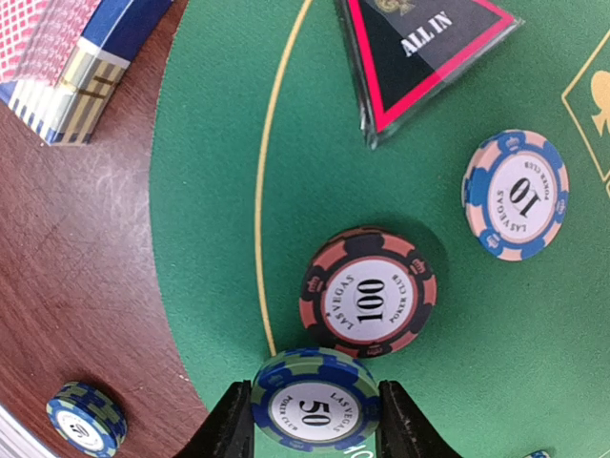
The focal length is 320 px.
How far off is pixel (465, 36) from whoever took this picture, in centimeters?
7.3
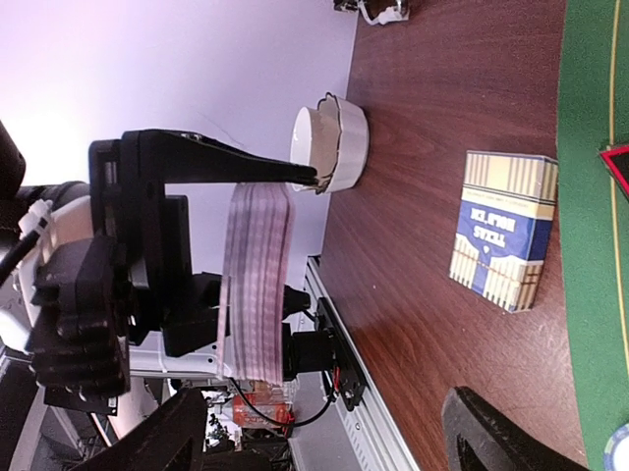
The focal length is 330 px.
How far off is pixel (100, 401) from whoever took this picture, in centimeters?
6.4
